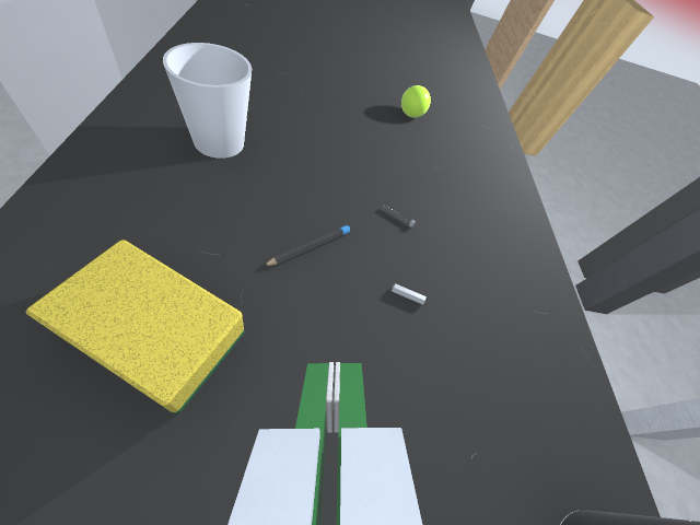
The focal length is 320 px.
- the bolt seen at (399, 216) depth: 33.7 centimetres
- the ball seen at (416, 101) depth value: 42.9 centimetres
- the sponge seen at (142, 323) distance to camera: 19.6 centimetres
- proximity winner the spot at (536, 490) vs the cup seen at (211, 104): the spot at (536, 490)
